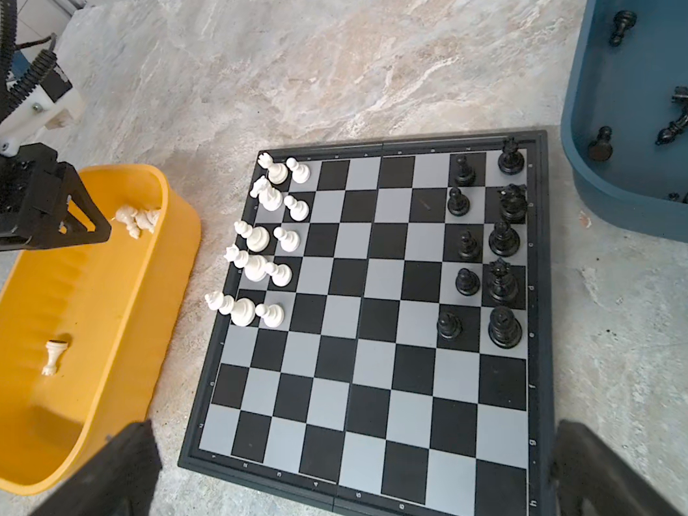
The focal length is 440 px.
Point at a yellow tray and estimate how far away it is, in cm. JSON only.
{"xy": [97, 296], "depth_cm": 44.6}
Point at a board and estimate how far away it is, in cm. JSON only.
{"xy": [367, 418], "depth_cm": 28.5}
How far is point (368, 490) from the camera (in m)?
0.268
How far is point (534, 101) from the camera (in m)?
0.359
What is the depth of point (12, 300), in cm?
41.4
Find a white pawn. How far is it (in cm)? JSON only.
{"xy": [258, 236], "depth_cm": 36.6}
